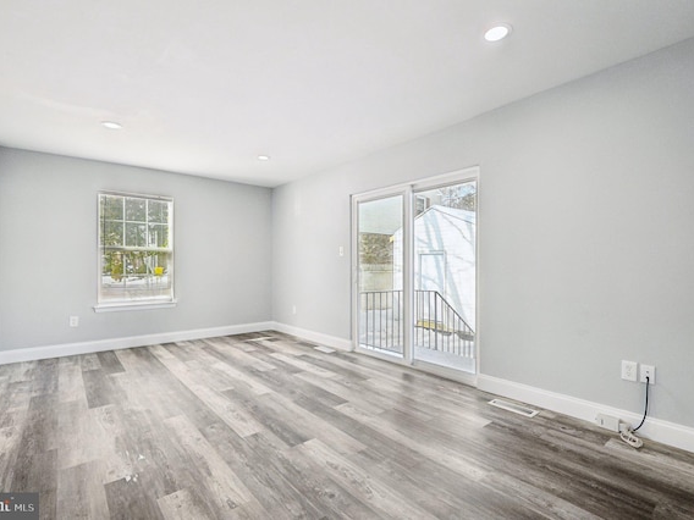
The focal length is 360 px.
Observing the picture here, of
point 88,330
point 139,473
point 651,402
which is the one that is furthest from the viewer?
point 88,330

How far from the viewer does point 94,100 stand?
117 inches

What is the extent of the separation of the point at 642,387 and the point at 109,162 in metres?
6.07

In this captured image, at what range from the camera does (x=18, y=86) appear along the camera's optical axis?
2.73m

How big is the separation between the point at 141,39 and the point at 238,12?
71cm

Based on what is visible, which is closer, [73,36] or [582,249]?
[73,36]

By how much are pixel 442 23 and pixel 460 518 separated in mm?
2548

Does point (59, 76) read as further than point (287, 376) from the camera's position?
No

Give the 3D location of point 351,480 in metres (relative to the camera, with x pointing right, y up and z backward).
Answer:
(0.02, -1.16, -1.89)

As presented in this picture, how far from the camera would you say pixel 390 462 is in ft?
6.79

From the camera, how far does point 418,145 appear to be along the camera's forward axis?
3.90m

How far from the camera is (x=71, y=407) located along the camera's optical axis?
2.88 m

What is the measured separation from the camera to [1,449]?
2.20m

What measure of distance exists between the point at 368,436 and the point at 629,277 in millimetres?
2070

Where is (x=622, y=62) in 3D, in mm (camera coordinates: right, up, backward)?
(1888, 1352, -2470)

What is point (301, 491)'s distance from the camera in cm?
180

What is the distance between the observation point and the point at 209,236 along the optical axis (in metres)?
5.64

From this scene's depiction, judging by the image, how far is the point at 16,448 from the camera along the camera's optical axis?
221cm

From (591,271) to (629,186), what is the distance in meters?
0.63

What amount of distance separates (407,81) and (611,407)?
108 inches

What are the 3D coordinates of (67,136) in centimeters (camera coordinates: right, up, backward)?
(-294, 131, -378)

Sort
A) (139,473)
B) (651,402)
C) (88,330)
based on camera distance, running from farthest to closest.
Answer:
1. (88,330)
2. (651,402)
3. (139,473)

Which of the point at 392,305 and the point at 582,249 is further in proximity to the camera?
the point at 392,305
